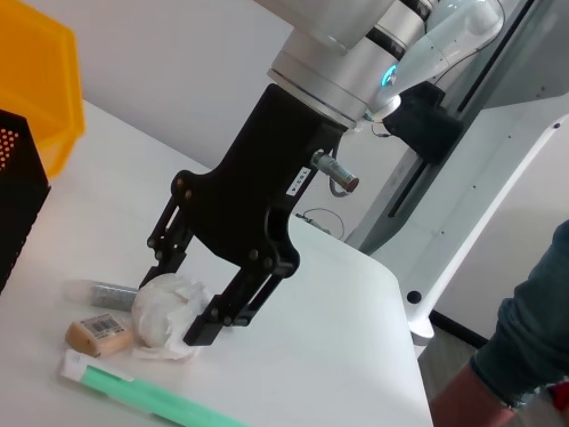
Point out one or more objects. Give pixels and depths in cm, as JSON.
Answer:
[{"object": "robot stand", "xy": [528, 109], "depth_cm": 193.4}, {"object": "paper ball", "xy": [167, 308], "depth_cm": 39.2}]

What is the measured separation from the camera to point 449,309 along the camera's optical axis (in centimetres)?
298.5

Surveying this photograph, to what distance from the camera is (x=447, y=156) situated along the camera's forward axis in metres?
2.02

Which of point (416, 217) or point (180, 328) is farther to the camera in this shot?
point (416, 217)

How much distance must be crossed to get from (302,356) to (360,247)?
1.70 metres

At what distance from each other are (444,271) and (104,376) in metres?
1.82

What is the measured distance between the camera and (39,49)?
47.0 centimetres

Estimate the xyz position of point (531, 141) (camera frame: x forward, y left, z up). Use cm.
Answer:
(194.5, -67.1, 19.7)

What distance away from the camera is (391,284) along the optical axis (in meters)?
0.74

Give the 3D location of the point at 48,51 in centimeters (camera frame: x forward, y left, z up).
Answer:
(47.2, 16.2, 11.1)

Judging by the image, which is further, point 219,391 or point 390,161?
point 390,161

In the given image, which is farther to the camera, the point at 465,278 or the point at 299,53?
the point at 465,278

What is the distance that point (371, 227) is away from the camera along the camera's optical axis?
217.9cm

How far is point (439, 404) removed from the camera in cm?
160.5

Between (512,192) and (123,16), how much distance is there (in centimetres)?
229.7

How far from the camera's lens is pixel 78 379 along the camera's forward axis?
1.129ft

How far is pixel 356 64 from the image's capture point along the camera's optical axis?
1.175ft

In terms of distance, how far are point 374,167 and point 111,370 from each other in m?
2.29
